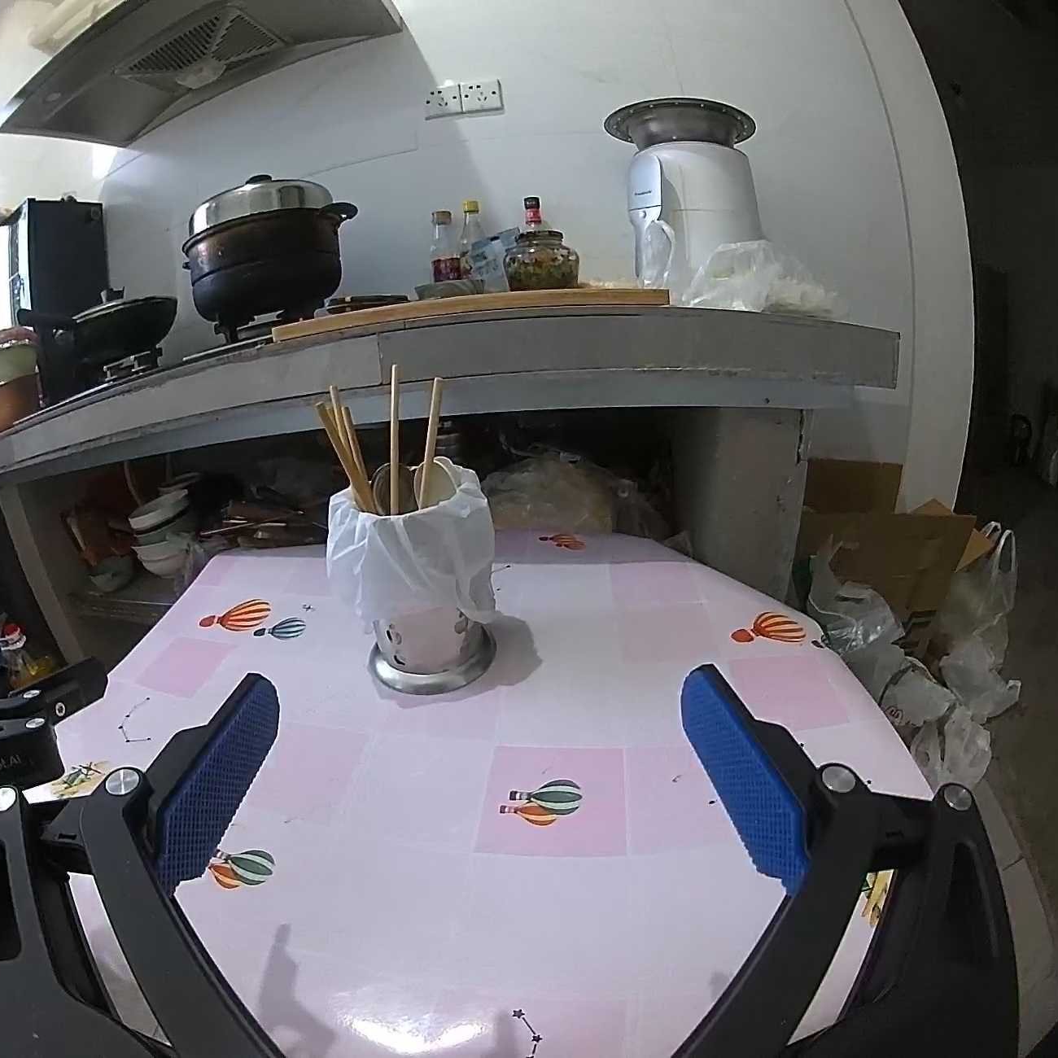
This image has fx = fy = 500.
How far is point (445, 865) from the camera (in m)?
0.264
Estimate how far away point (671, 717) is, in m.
0.358
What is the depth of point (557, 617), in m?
0.505
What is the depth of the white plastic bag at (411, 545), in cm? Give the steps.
Actual span ≈ 12.9 cm
Edge pixels: (327, 547), (494, 544)
Span in pixels = √((494 − 327)² + (547 − 544)²) = 167 px
Distance = focal length × actual span ÷ span in pixels = 500 × 12.9 ÷ 167 = 38.6 cm
